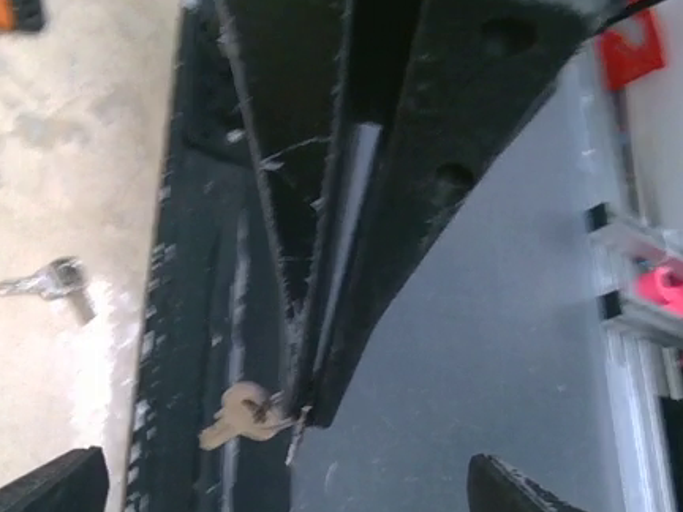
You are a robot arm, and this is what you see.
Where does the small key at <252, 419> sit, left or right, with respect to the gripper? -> left
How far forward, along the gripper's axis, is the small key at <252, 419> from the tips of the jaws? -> 0.040 m
